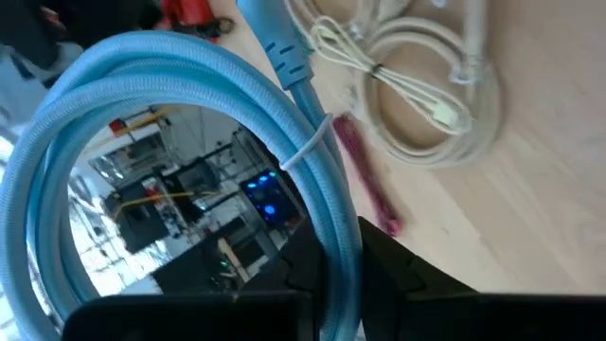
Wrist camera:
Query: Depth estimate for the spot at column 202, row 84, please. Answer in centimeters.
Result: I'd estimate 7.9 centimeters.
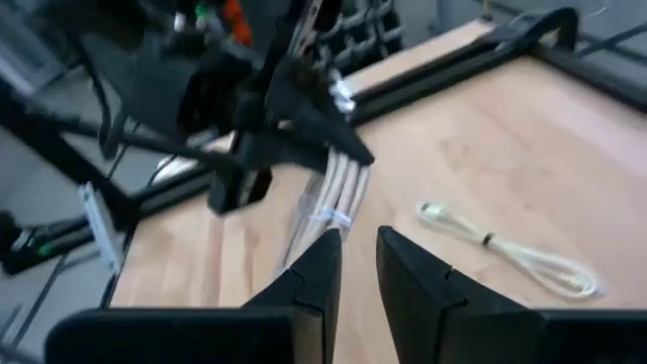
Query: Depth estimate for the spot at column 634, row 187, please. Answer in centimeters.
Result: I'd estimate 31.0 centimeters.
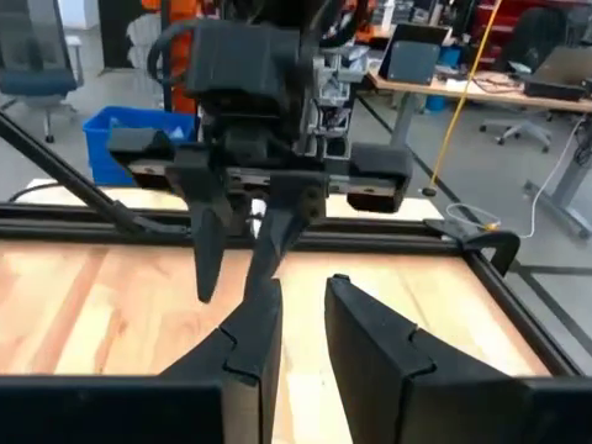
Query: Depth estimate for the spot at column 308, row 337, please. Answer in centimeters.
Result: I'd estimate 46.1 centimeters.
